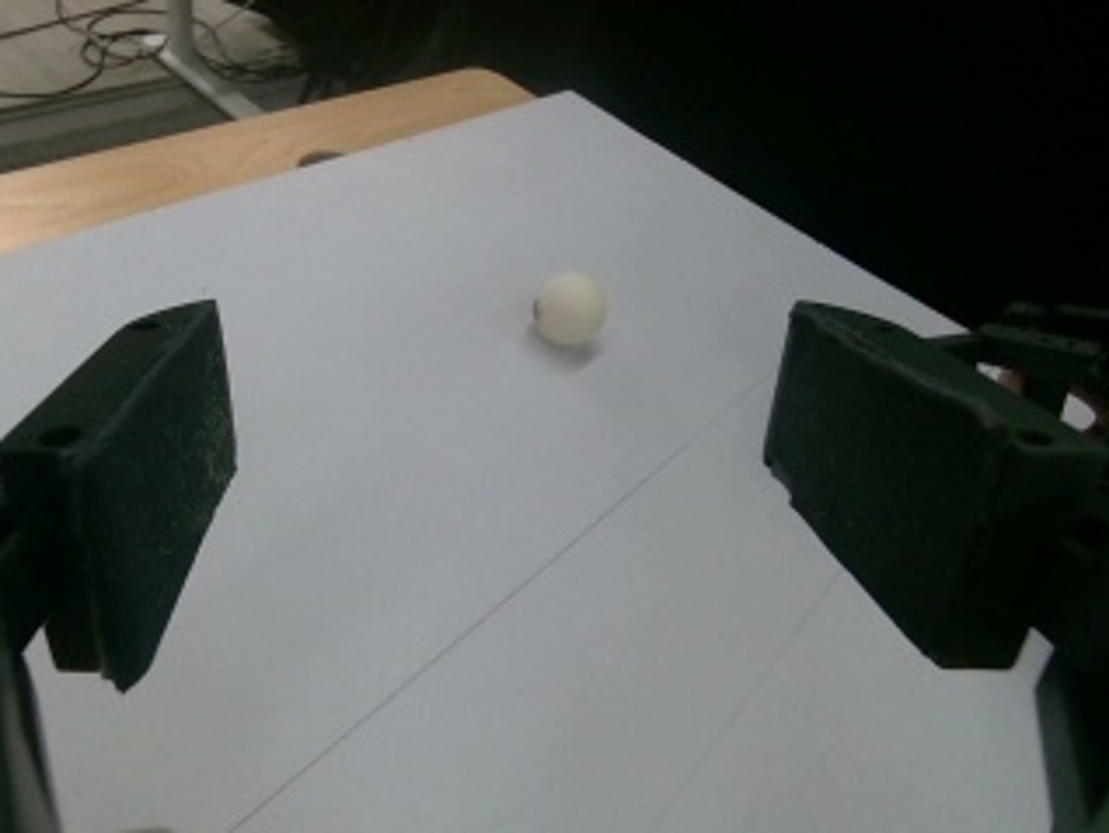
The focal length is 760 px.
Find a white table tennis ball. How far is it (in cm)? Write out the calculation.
Pixel: (570, 301)
Opposite edges: (570, 273), (570, 346)
Size in pixels = 346 - 273 = 73 px
Real size ≈ 3.9 cm
Distance = focal length × real size / size in pixels = 760 × 3.9 / 73 = 40.6 cm
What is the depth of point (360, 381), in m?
0.373
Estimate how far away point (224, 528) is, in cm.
30.3
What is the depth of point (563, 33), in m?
1.511
